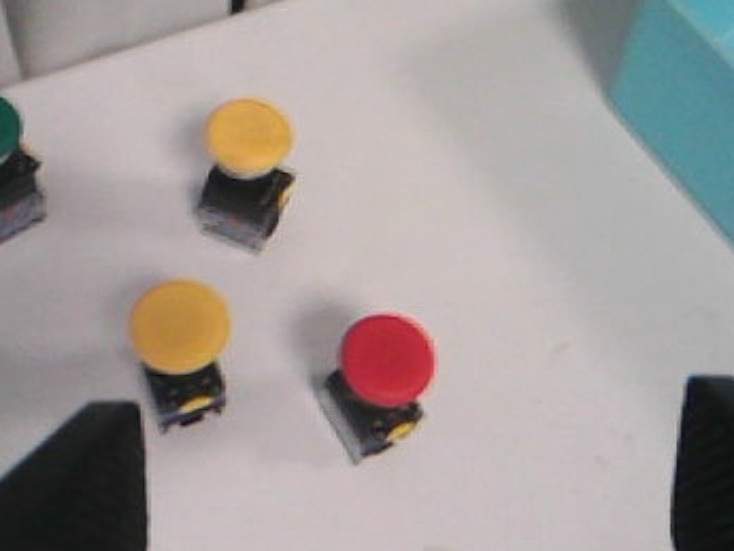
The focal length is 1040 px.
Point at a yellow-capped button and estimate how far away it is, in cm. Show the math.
Location: (181, 320)
Opposite edges: (130, 326), (230, 326)
Span in the image = 230 - 130 = 100 px
True span ≈ 3.7 cm
Distance = focal length × true span / span in the image = 1040 × 3.7 / 100 = 38.5 cm
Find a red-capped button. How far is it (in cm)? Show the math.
Location: (386, 349)
Opposite edges: (341, 360), (435, 360)
Span in the image = 435 - 341 = 94 px
True span ≈ 3.7 cm
Distance = focal length × true span / span in the image = 1040 × 3.7 / 94 = 40.9 cm
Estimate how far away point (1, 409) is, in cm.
44.9
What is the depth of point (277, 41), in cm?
58.4
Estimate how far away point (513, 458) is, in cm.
48.0
